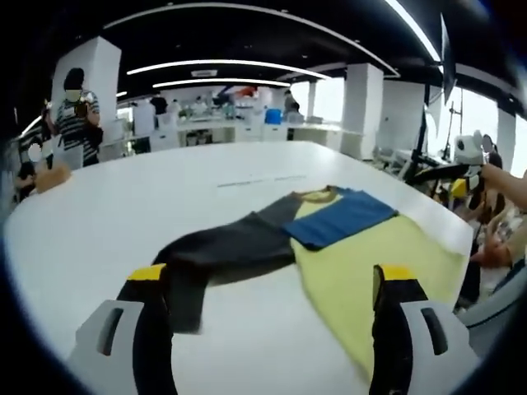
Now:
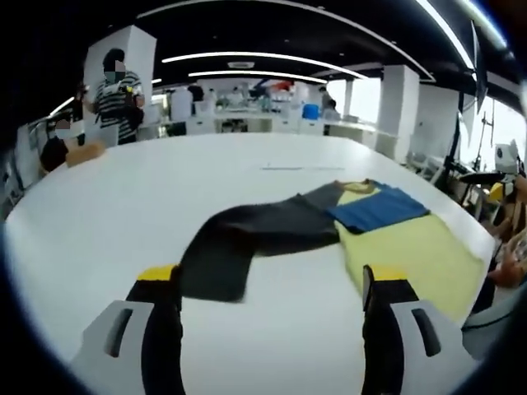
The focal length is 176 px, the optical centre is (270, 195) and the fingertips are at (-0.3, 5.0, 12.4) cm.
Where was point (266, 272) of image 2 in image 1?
[221, 301]
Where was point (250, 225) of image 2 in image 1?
[201, 254]
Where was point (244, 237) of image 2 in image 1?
[195, 269]
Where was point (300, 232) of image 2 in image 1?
[252, 256]
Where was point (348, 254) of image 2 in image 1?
[305, 274]
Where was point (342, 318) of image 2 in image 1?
[304, 341]
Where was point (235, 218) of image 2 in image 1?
[187, 247]
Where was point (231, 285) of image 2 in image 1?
[187, 317]
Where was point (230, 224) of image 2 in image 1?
[183, 254]
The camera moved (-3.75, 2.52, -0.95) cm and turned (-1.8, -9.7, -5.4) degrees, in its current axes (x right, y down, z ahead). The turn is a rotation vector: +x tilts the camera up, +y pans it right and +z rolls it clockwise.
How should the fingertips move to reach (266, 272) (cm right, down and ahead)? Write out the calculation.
Same point in image 1: (221, 301)
Lens distortion: too large to triangulate
Estimated depth ≈ 20.8 cm
Right of the camera ≈ -0.6 cm
Down from the camera ≈ 9.9 cm
From the fingertips = (right, down, depth) − fingertips = (-0.6, 9.9, 20.8) − (-0.3, 5.0, 12.4) = (-0.3, 4.9, 8.4) cm
Would closing now pinch that exact spot? no
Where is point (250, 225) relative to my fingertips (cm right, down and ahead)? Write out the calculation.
Same point in image 1: (201, 254)
Lens distortion: too large to triangulate
Estimated depth ≈ 26.0 cm
Right of the camera = (x − centre x) × depth / focal length = (250 − 270) × 26.0 / 176 = -3.0 cm
Down from the camera = (y − centre y) × depth / focal length = (225 − 195) × 26.0 / 176 = 4.4 cm
From the fingertips = (right, down, depth) − fingertips = (-3.0, 4.4, 26.0) − (-0.3, 5.0, 12.4) = (-2.7, -0.6, 13.6) cm
Would closing now pinch that exact spot? no
